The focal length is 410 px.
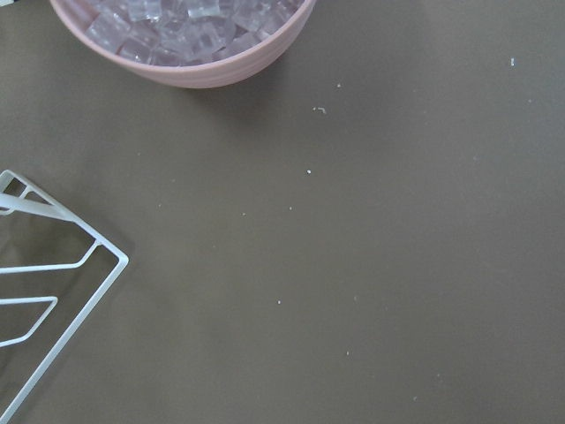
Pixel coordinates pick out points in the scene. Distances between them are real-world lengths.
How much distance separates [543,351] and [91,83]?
0.431 m

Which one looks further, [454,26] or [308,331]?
[454,26]

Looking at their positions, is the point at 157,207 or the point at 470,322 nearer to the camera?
the point at 470,322

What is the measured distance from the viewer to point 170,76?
253 millimetres

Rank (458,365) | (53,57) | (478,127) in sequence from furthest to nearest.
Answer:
(53,57) → (478,127) → (458,365)

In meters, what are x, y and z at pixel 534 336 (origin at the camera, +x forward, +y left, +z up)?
(0.312, -0.192, -0.094)

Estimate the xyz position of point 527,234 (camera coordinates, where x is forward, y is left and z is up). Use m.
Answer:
(0.323, -0.193, -0.016)

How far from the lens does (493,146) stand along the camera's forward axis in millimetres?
334

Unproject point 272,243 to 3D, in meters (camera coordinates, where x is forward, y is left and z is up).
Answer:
(0.334, 0.009, -0.024)

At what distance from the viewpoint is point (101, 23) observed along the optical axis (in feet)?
0.934

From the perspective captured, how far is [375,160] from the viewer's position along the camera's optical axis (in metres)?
0.338

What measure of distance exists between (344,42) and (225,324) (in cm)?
25.7

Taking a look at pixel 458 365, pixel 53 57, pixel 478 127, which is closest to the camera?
pixel 458 365

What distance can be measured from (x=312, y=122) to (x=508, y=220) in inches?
6.92

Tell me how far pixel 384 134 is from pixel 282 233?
0.387ft

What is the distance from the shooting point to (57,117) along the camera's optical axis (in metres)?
0.359

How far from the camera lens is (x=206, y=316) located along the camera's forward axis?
329 mm

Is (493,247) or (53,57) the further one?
(53,57)

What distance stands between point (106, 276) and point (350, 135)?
0.763 ft

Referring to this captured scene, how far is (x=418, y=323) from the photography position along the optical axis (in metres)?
0.319

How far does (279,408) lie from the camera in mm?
316

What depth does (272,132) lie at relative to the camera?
1.136ft

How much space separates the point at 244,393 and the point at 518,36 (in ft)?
1.214
